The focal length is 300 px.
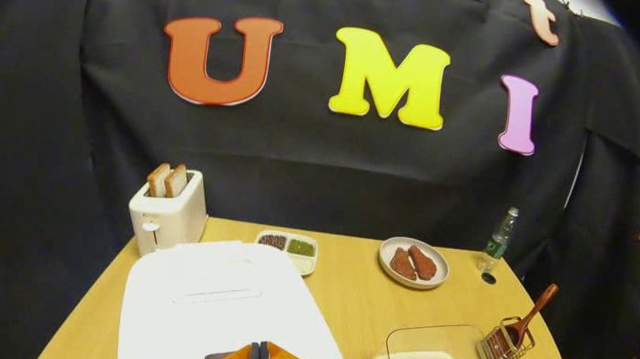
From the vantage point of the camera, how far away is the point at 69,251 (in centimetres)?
60.2

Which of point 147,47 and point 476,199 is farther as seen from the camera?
point 476,199

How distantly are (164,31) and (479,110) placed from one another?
3.006 feet

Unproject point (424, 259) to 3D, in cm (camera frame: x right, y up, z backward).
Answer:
(27.1, -21.7, -67.6)

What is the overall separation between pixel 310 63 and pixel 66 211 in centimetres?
83.0

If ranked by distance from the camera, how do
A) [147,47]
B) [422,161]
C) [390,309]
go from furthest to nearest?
[422,161] → [147,47] → [390,309]

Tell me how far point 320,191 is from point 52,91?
32.68 inches

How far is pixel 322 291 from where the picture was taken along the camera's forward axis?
1.812ft

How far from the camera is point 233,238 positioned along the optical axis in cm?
67.3

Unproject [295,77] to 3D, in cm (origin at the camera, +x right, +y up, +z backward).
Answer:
(-5.4, 30.5, -71.9)

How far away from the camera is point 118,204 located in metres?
0.753

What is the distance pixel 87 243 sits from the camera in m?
0.677

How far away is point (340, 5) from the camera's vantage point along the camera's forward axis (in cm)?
65.1

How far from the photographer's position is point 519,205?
85.9 centimetres

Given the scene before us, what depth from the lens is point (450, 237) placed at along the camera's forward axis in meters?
0.900

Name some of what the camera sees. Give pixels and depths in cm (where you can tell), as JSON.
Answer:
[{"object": "white rice cooker", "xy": [217, 304]}, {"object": "two-part dish", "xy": [288, 247]}, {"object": "small bottle", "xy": [497, 237], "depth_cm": 70.0}, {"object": "wooden spoon", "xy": [537, 310]}, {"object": "plate", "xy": [414, 263], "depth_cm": 67.2}, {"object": "white toaster", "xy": [167, 212], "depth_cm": 47.6}]

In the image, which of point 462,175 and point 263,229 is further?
point 462,175

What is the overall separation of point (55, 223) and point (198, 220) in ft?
1.499
